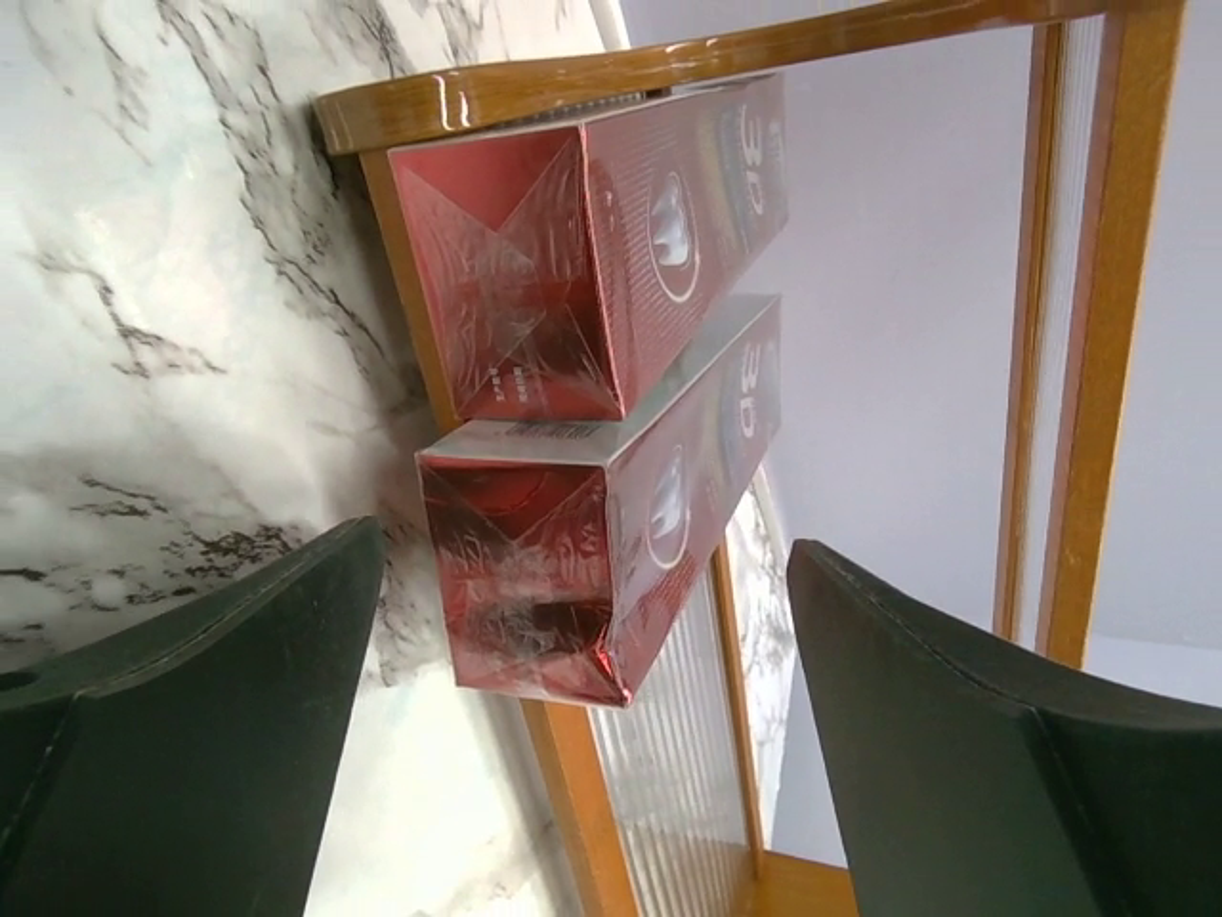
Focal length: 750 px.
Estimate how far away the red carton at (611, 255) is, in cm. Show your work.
Actual span ≈ 5.5 cm
Opposite edges: (584, 115), (639, 396)
Apparent span = √((639 - 584)² + (396 - 115)²) = 286 px
Distance from the camera = focal length · actual span / apparent span = 750 · 5.5 / 286 = 14.4 cm
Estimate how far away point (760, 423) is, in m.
0.278
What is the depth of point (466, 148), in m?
0.133
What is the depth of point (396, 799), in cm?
18.8
